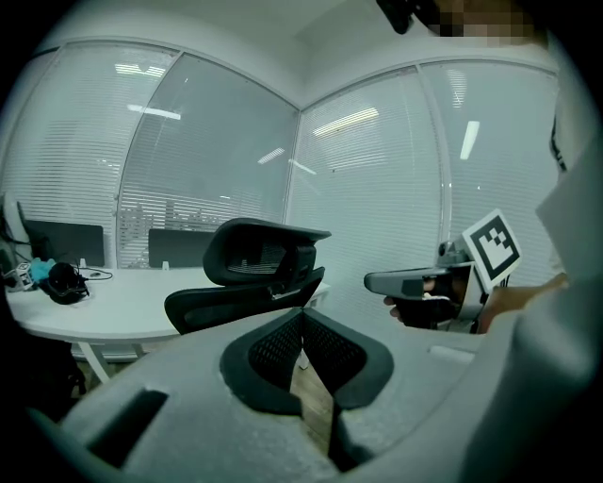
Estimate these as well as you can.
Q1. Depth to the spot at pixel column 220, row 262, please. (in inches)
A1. 10.6 in

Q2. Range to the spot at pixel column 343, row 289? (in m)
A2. 0.885 m

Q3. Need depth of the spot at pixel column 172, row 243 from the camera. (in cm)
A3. 72.1 cm

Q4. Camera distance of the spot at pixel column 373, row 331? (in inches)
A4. 28.3 in

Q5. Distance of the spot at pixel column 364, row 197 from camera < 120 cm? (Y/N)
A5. Y

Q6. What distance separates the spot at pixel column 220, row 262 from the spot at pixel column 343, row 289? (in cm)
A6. 80.6 cm

